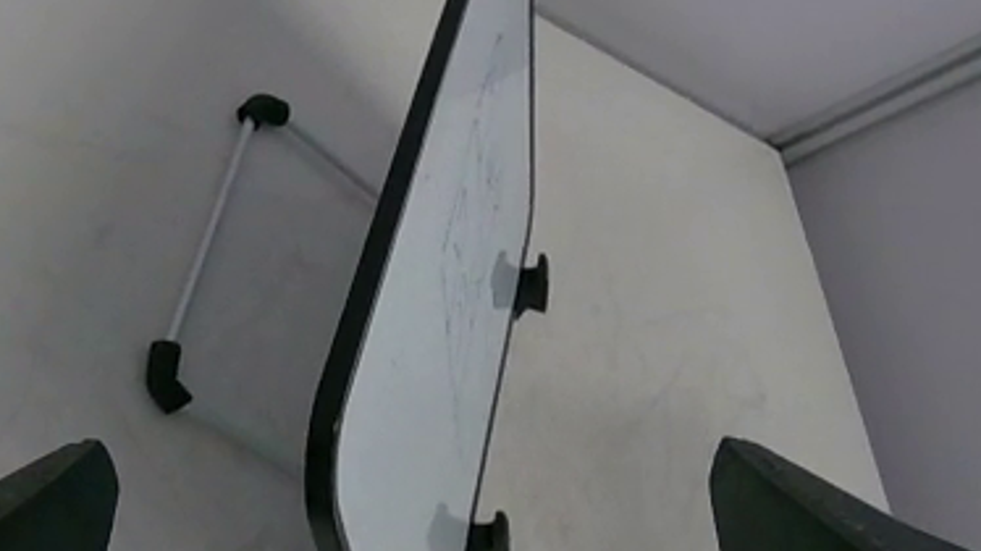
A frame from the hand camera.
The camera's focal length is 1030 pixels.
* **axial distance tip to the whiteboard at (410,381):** 8cm
